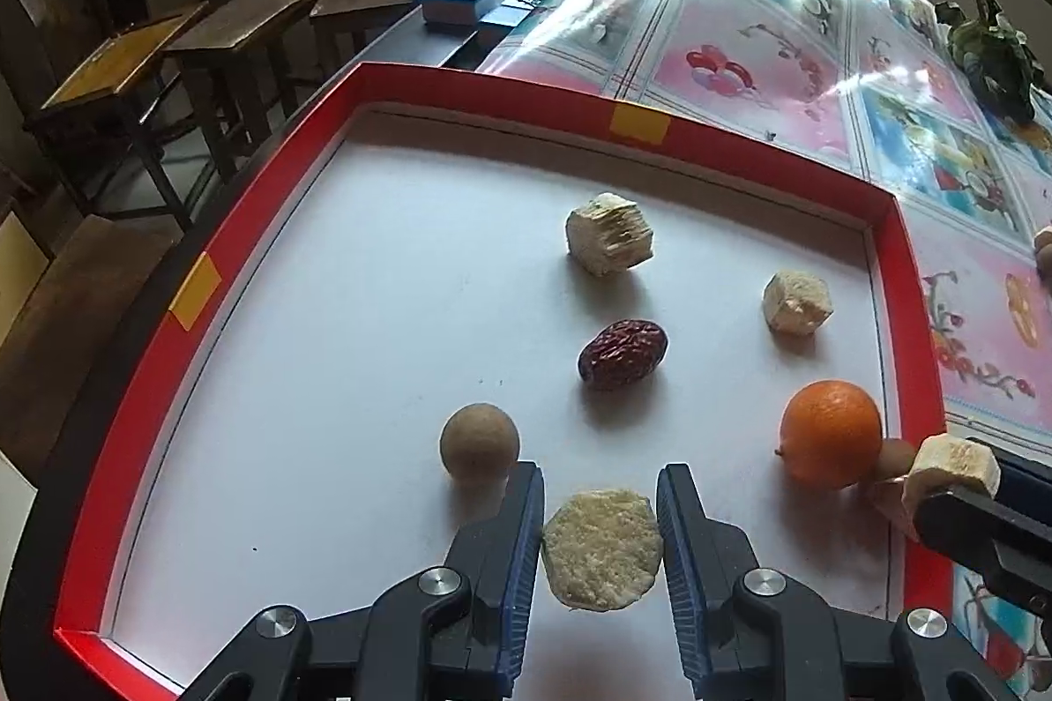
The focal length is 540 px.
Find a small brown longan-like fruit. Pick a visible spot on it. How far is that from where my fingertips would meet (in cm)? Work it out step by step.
Where the fingertips would meet: pixel (596, 494), depth ≈ 13.1 cm
Small brown longan-like fruit: pixel (479, 443), depth ≈ 14.0 cm
Ahead = object depth - fingertip depth = 14.0 - 13.1 = 0.9 cm
Right of the fingertips ≈ -3.1 cm
Down from the fingertips ≈ -1.1 cm
Distance = √(ahead² + right² + down²) = √(0.9² + (-3.1)² + (-1.1)²) = 3.4 cm
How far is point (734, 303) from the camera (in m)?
0.21
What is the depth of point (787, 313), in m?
0.19
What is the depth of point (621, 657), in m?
0.14
